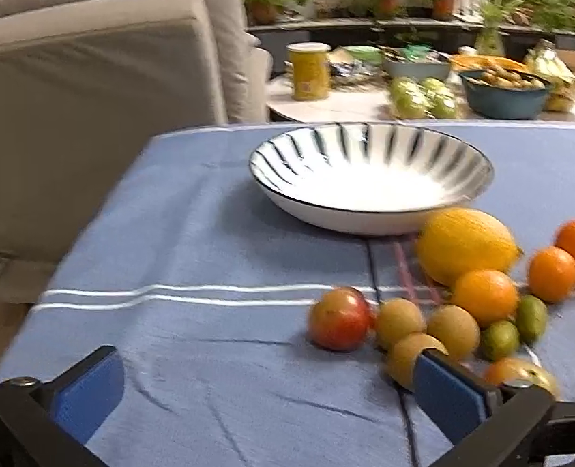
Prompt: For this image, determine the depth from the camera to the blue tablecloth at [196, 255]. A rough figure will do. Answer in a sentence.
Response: The camera depth at the blue tablecloth at [196, 255] is 34 centimeters.

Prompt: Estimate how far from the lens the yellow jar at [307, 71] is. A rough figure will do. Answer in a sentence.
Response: The distance from the camera to the yellow jar at [307, 71] is 107 centimeters.

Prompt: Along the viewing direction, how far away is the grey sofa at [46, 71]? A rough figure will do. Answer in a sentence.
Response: In camera coordinates, the grey sofa at [46, 71] has a depth of 58 centimeters.

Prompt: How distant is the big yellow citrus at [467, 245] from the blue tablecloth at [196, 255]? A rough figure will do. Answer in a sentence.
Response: The direct distance between the blue tablecloth at [196, 255] and the big yellow citrus at [467, 245] works out to 17 centimeters.

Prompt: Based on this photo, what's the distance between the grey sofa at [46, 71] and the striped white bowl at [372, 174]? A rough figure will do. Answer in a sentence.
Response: Taking depth into account, the grey sofa at [46, 71] and the striped white bowl at [372, 174] are 43 centimeters apart.

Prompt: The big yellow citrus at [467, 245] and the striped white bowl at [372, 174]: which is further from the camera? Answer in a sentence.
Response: Of the big yellow citrus at [467, 245] and the striped white bowl at [372, 174], the more distant from the viewpoint is the striped white bowl.

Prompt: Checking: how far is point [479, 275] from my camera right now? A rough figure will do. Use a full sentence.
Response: The distance between the camera and point [479, 275] comes out to 26 centimeters.

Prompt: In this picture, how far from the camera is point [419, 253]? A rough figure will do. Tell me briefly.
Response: Point [419, 253] appears at a camera distance of 29 centimeters.

